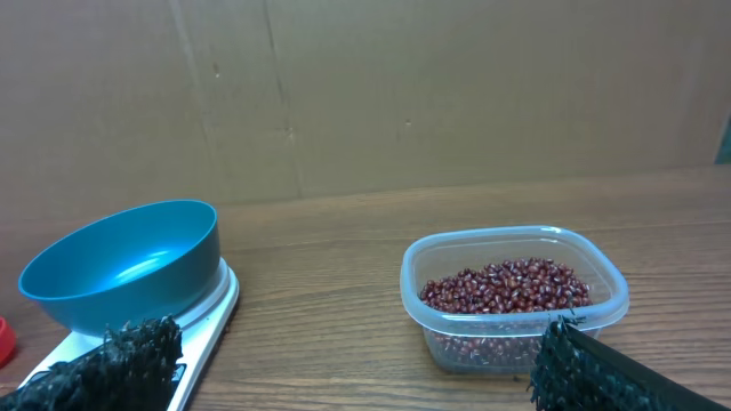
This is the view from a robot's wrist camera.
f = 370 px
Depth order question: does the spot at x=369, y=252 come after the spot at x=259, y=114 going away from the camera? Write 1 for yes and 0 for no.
0
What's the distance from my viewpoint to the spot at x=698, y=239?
0.408 m.
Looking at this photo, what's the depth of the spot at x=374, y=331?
0.346 m.
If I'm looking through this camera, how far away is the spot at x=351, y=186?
0.638 m.
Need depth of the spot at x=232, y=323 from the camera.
0.380 m.
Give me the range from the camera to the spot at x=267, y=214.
0.611 m.
